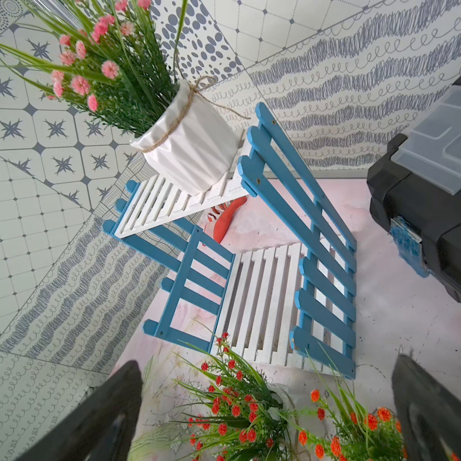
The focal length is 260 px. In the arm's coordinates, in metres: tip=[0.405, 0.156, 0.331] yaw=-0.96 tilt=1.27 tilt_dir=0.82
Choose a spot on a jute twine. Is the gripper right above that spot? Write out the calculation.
Jute twine: at (196, 92)
Spot straight below the gripper: (386, 432)
Gap right in the image: about -0.061 m
Gap up in the image: about 0.241 m
Image right, in the arm's axes = (cos(yaw), sin(yaw)) = (cos(-0.96), sin(-0.96)) = (0.574, -0.819)
Image up, in the arm's axes = (-sin(yaw), cos(yaw)) = (0.819, 0.574)
Move = gap right * image right + gap up * image up = -0.061 * (0.574, -0.819) + 0.241 * (0.819, 0.574) = (0.162, 0.188) m
New position = tip + move = (0.405, 0.156) + (0.162, 0.188) = (0.567, 0.344) m
Distance to move = sqrt(0.162^2 + 0.188^2) = 0.248 m
Lined up (within 0.02 m)? 0.248 >= 0.02, so no
